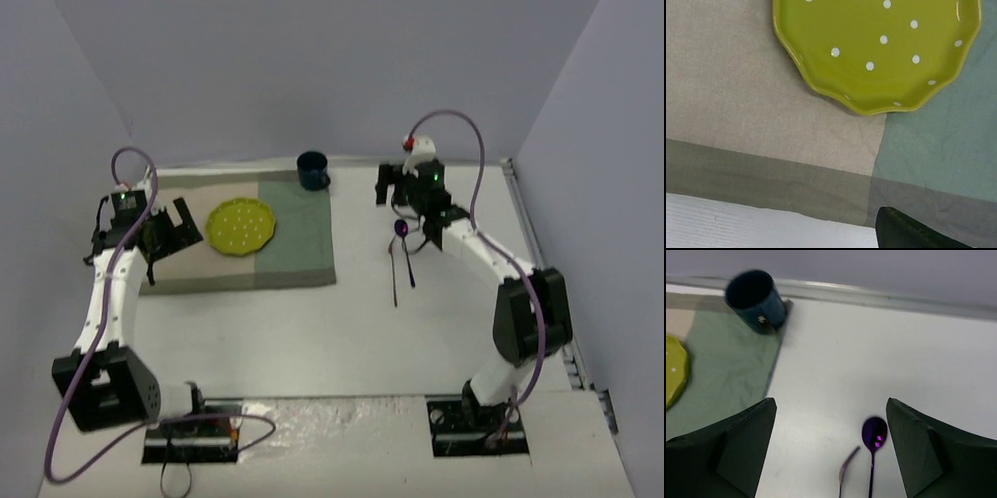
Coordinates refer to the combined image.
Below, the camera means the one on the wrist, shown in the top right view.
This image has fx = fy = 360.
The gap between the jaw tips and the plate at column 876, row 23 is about 234 mm.
